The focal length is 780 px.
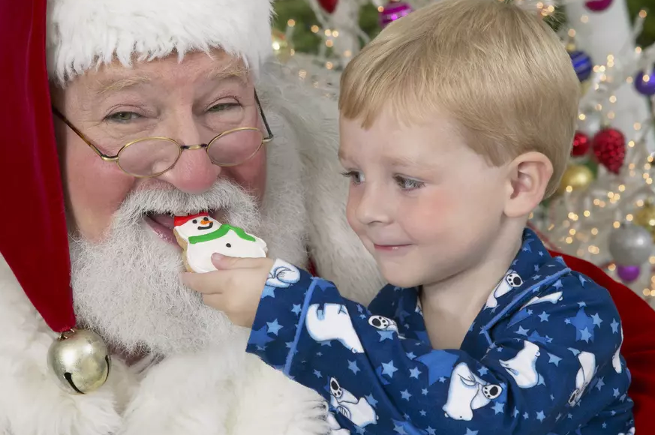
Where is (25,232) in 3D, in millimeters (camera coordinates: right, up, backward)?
(-586, -30, -1504)

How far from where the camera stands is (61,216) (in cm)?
150

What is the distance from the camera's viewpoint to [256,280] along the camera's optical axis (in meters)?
1.33

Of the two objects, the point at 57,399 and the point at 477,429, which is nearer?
the point at 477,429

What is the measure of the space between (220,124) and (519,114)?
597mm

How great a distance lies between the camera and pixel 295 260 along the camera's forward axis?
182 centimetres

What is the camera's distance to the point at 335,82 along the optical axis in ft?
8.43

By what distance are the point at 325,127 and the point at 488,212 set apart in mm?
612

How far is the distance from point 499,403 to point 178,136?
30.1 inches

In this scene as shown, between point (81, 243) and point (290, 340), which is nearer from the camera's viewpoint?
point (290, 340)

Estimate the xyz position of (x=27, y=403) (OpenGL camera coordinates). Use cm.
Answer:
(-57, -35, -147)

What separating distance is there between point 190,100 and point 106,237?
12.8 inches

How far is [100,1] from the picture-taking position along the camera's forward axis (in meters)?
1.44

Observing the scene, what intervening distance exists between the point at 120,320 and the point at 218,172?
0.37m

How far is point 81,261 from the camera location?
160 cm

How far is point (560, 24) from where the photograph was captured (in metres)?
2.81

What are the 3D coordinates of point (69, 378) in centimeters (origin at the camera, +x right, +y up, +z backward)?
(-49, -31, -148)

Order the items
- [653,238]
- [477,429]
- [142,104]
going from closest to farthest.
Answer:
[477,429] < [142,104] < [653,238]

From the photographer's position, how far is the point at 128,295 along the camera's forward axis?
1.59 meters

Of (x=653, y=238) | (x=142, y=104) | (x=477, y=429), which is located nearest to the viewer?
(x=477, y=429)

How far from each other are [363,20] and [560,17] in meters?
1.66

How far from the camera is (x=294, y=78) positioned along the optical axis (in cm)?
205
